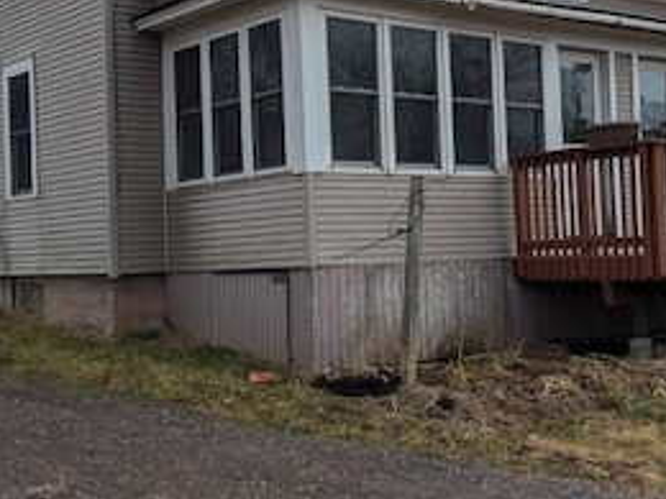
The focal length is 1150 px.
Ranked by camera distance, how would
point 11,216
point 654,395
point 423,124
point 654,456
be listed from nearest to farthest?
point 654,456 < point 654,395 < point 423,124 < point 11,216

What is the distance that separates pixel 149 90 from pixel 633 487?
24.2 ft

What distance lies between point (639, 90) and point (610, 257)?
3.59m

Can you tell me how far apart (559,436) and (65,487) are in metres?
3.60

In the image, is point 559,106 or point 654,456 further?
point 559,106

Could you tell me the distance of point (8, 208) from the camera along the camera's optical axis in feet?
47.3

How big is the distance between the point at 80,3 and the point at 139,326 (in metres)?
3.56

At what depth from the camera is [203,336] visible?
12.1 m

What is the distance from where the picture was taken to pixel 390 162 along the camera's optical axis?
1115 centimetres

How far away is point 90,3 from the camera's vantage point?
12584 mm

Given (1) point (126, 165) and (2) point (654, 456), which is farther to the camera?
(1) point (126, 165)

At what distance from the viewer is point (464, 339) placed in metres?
11.4

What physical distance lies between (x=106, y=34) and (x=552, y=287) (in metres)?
5.41

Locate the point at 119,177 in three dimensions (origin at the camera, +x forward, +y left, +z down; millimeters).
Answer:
(12387, 2232, -762)

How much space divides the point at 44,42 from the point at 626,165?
6.89 m

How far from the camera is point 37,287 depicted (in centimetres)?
1409

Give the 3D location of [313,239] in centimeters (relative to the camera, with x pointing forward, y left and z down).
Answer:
(1047, 16, -10)

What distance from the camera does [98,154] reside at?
1254cm

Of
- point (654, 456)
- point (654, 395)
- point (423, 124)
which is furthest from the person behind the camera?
point (423, 124)

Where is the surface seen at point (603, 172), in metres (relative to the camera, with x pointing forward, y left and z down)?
(10.80, -2.58, -0.73)

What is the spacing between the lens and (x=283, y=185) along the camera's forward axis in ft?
35.3

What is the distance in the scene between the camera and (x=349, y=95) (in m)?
10.9

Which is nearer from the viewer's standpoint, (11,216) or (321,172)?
(321,172)
